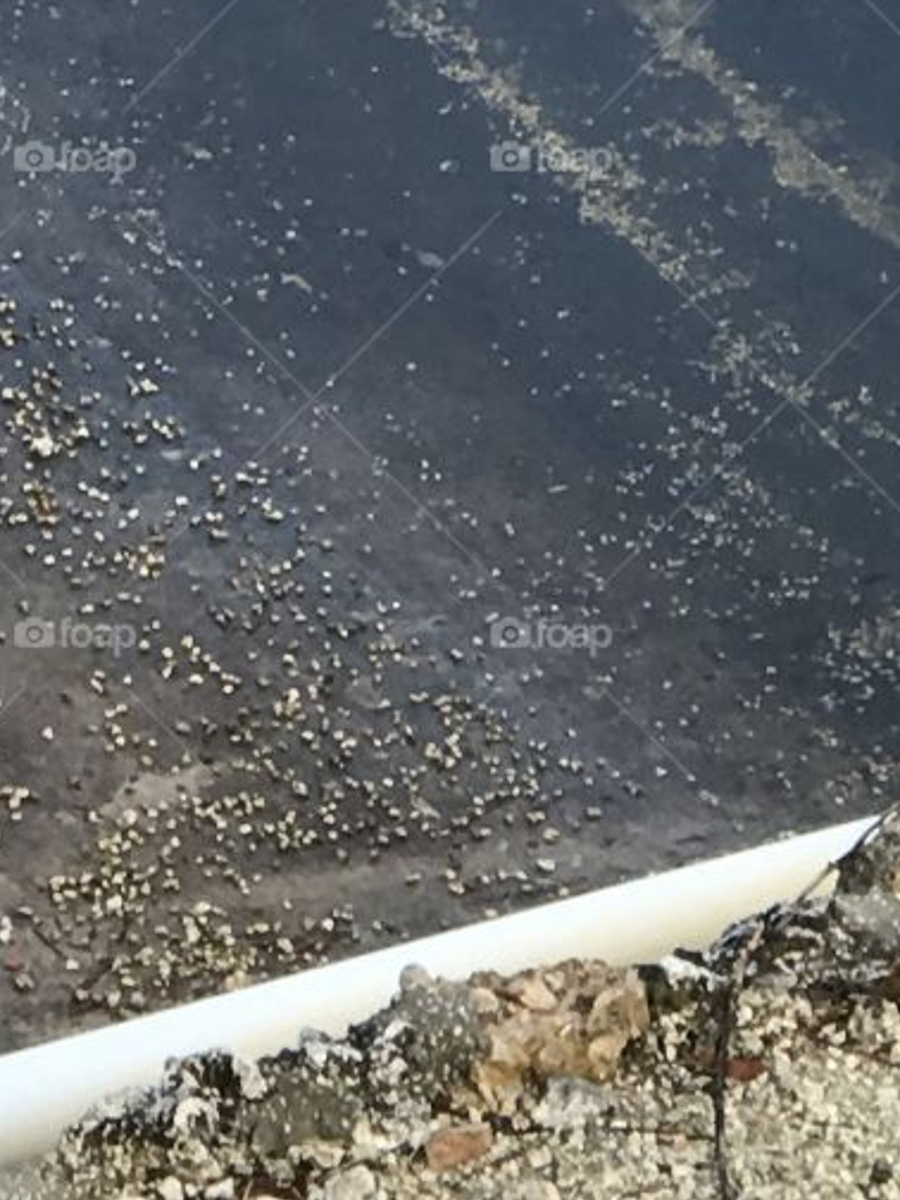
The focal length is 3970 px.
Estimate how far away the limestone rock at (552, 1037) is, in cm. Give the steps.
Edges: (474, 1068), (652, 1015)
Real size ≈ 34.1 cm
Size in the image = √((652 - 474)² + (1068 - 1015)²) = 186 px
Distance = focal length · real size / size in the image = 3970 · 34.1 / 186 = 727.8 cm
